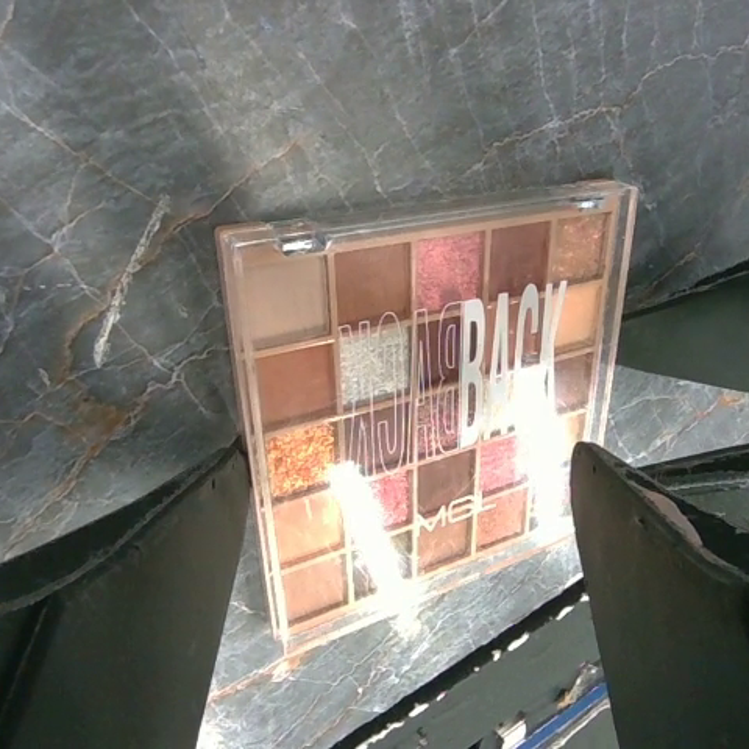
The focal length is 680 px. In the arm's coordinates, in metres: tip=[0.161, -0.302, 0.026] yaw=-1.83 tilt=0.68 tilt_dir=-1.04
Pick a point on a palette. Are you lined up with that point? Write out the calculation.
Palette: at (423, 320)
Spot straight below the gripper: (373, 431)
Error right in the image: about 0.014 m
Error up in the image: about 0.025 m
Image right, in the arm's axes = (cos(yaw), sin(yaw)) = (cos(-1.83), sin(-1.83)) = (-0.256, -0.967)
Image up, in the arm's axes = (-sin(yaw), cos(yaw)) = (0.967, -0.256)
Move = error right * image right + error up * image up = 0.014 * (-0.256, -0.967) + 0.025 * (0.967, -0.256) = (0.021, -0.020) m
Target = tip + move = (0.161, -0.302) + (0.021, -0.020) = (0.182, -0.322) m
Distance to move = sqrt(0.021^2 + (-0.020)^2) = 0.029 m
Lined up (within 0.02 m)? 0.029 >= 0.02, so no
